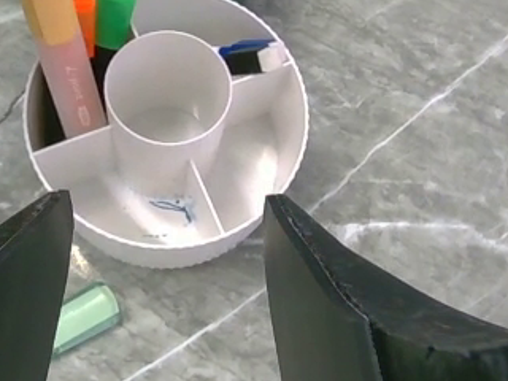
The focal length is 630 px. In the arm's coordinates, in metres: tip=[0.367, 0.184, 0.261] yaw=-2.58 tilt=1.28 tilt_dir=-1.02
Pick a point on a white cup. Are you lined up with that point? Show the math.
White cup: at (169, 78)
Going straight down, the gripper lands at: (164, 324)
Offset right in the picture: about 0.000 m
Offset up in the picture: about 0.117 m
Picture right, in the arm's axes = (cos(yaw), sin(yaw)) = (cos(-2.58), sin(-2.58)) = (-0.846, -0.533)
Picture up, in the arm's axes = (-sin(yaw), cos(yaw)) = (0.533, -0.846)
Move = offset right * picture right + offset up * picture up = 0.000 * (-0.846, -0.533) + 0.117 * (0.533, -0.846) = (0.062, -0.099) m
New position = tip + move = (0.367, 0.184) + (0.062, -0.099) = (0.429, 0.085) m
Length of the move = sqrt(0.062^2 + (-0.099)^2) = 0.117 m
Lined up (within 0.02 m)? 0.117 >= 0.02, so no
